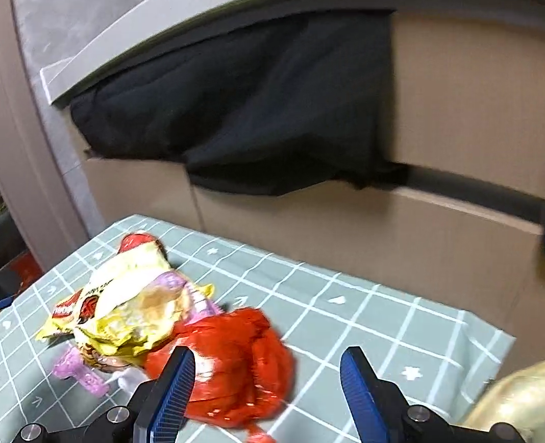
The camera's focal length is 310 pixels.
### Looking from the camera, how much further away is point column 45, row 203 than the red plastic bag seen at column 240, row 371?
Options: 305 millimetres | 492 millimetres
492 millimetres

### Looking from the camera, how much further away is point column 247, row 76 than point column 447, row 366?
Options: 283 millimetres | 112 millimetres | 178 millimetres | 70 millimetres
70 millimetres

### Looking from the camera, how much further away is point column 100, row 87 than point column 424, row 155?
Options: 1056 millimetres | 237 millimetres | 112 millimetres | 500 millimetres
237 millimetres

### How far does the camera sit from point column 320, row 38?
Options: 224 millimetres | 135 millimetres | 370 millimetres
224 millimetres

